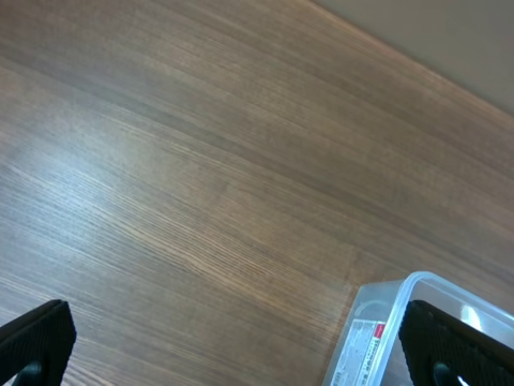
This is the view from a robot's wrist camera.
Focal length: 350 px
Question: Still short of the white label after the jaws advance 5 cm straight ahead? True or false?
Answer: True

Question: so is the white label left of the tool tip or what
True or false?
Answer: False

